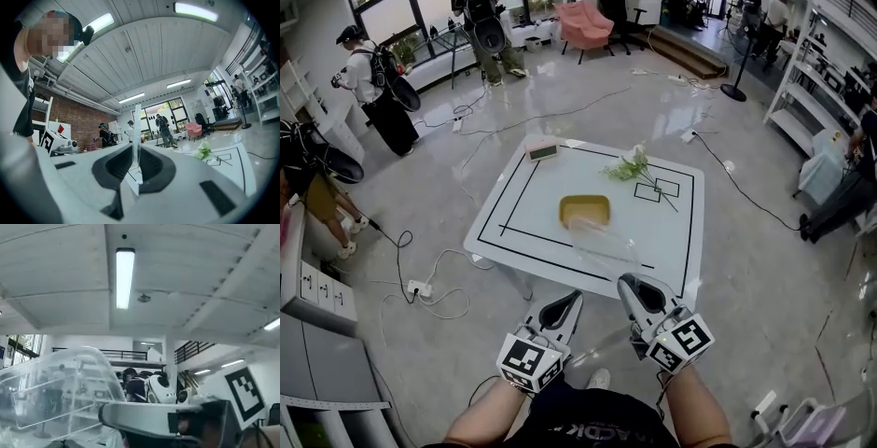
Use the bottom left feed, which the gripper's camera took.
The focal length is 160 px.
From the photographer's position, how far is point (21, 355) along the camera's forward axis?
387.1cm

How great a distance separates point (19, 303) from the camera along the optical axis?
2.676 m

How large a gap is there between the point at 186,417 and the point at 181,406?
0.040 feet

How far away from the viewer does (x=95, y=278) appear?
247.6 centimetres

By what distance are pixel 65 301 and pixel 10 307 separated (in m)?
1.307

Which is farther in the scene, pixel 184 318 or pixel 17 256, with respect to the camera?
pixel 184 318

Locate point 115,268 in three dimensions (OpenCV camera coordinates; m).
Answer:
(-0.311, -1.011, 2.358)

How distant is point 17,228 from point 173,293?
8.446 ft

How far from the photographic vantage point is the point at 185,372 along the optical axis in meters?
6.233

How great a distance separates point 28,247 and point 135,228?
1364 millimetres

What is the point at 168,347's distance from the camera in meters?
4.139

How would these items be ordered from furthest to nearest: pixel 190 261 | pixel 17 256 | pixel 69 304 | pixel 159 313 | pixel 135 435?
1. pixel 159 313
2. pixel 69 304
3. pixel 190 261
4. pixel 17 256
5. pixel 135 435

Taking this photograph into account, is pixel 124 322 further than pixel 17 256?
Yes

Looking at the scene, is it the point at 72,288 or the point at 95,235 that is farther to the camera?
the point at 72,288

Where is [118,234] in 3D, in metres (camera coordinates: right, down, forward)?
(-0.164, -1.217, 1.842)

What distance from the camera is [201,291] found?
9.797 ft

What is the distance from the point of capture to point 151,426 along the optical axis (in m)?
0.143

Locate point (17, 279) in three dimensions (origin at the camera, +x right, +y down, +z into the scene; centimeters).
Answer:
(-194.0, -109.4, 209.8)

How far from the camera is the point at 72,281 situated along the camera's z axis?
2.450 metres

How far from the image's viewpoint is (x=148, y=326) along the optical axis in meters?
4.171

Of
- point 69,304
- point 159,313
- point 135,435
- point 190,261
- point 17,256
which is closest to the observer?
point 135,435

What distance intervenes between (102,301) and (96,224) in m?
1.672

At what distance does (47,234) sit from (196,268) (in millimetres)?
2059
